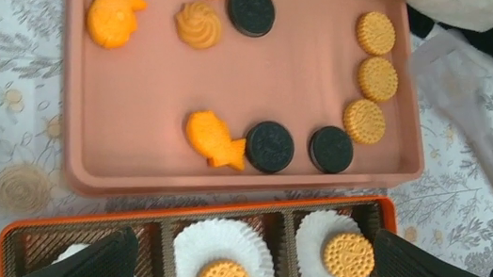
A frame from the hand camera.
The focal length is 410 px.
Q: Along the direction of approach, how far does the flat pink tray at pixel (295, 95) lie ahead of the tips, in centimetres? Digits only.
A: 23.8
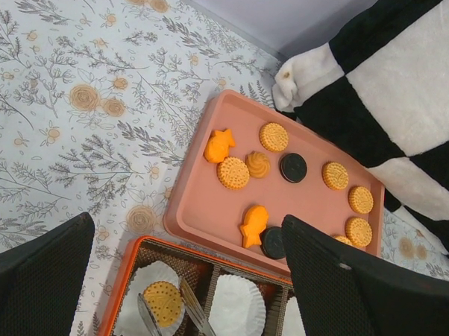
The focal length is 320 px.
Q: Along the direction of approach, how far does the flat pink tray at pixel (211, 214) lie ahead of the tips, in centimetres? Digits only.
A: 16.6
